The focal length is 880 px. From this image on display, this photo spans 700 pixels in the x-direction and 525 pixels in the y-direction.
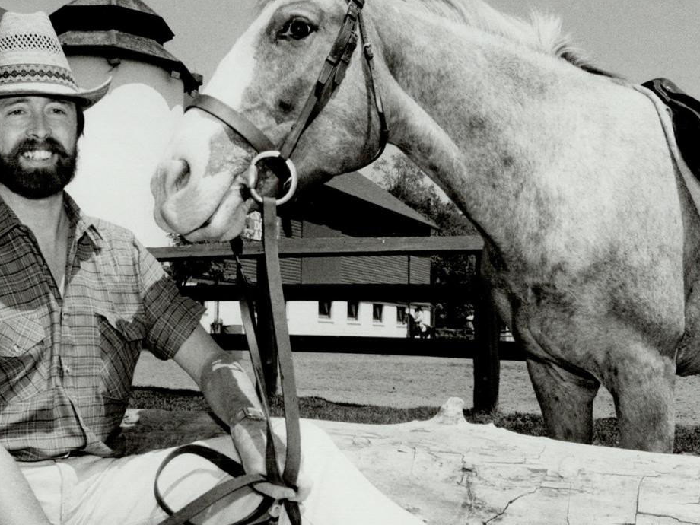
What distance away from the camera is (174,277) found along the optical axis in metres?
13.8

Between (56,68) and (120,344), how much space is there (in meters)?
0.82

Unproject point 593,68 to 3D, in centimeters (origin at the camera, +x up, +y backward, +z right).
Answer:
(74, -342, 94)

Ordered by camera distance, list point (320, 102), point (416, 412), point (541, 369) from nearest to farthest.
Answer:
point (320, 102) → point (541, 369) → point (416, 412)

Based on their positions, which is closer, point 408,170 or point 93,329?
point 93,329

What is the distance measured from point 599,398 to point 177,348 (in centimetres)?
902

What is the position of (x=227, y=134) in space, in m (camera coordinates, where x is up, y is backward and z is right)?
(0.38, -2.59, -0.36)

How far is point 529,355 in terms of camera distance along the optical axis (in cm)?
327

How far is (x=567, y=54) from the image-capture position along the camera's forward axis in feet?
11.1

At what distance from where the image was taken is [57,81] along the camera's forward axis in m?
2.54

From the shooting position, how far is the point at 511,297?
313 cm

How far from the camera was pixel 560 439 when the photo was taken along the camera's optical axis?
330 cm

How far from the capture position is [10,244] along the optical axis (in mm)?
2454

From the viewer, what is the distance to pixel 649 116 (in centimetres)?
319

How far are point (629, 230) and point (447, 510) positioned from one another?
3.73 feet

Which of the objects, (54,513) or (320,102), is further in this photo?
(320,102)

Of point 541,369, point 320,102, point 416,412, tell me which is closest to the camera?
point 320,102

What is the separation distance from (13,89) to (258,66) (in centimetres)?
72

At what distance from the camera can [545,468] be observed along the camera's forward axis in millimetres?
2339

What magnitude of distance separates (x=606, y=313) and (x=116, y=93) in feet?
70.2

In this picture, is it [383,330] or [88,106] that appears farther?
[383,330]

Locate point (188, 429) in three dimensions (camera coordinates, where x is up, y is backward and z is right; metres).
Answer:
(-0.63, -3.25, -0.61)

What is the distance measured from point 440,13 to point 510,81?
1.33 ft
